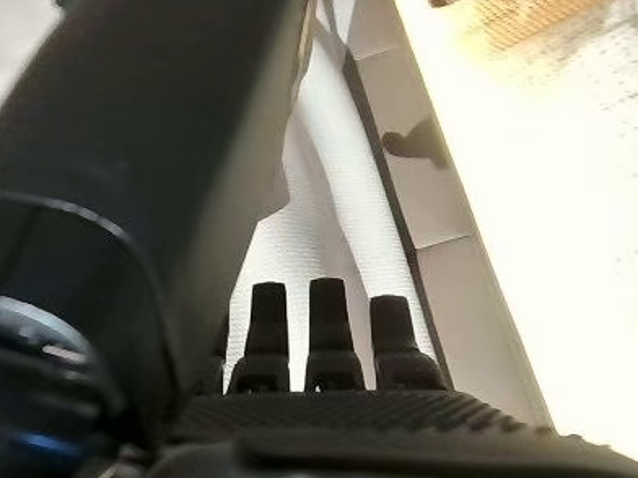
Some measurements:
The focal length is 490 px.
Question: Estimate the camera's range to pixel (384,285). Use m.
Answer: ~0.408 metres.

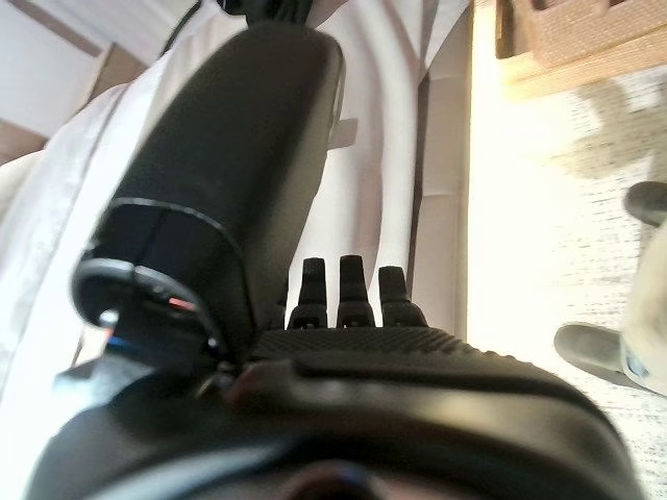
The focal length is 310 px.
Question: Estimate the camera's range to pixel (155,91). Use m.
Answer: ~0.772 metres.

